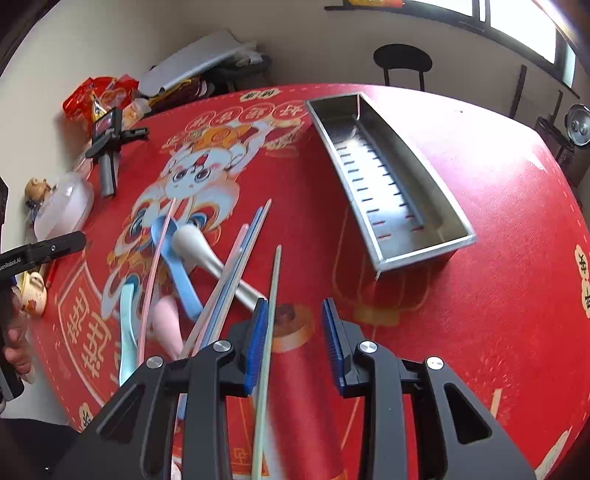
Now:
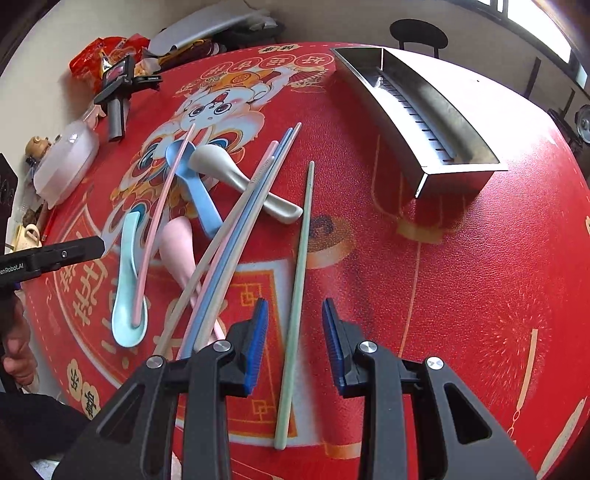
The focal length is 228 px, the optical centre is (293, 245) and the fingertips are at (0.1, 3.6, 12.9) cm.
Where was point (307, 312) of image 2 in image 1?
[273, 387]
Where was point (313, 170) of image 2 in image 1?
[279, 256]
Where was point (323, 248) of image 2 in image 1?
[286, 334]
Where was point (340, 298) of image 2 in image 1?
[300, 380]
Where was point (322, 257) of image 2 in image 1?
[284, 342]
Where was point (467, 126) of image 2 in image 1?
[438, 191]
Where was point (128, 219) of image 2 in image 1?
[124, 292]
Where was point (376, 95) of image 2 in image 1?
[342, 167]
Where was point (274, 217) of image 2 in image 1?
[245, 306]
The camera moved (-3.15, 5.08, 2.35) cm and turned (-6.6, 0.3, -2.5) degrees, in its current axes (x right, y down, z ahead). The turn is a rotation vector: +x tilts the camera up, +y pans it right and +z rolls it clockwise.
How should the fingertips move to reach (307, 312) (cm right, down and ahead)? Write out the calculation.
Same point in image 1: (273, 387)
Lens distortion: too large to triangulate
Depth by eye ≈ 14.6 cm
Right of the camera ≈ 1.0 cm
Down from the camera ≈ 4.4 cm
From the fingertips = (right, down, depth) - fingertips = (1.0, 4.4, 14.6) - (0.1, 3.6, 12.9) = (0.9, 0.8, 1.7) cm
If I closed now, would that point be between the fingertips? maybe
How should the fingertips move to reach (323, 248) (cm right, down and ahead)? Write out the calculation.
Same point in image 1: (286, 334)
Lens distortion: too large to triangulate
Depth by eye ≈ 16.3 cm
Right of the camera = (x - centre x) · depth / focal length = (323 - 293) · 16.3 / 228 = 2.1 cm
Down from the camera = (y - centre y) · depth / focal length = (248 - 245) · 16.3 / 228 = 0.2 cm
From the fingertips = (right, down, depth) - fingertips = (2.1, 0.2, 16.3) - (0.1, 3.6, 12.9) = (2.0, -3.4, 3.4) cm
If I closed now, would that point be between the fingertips? no
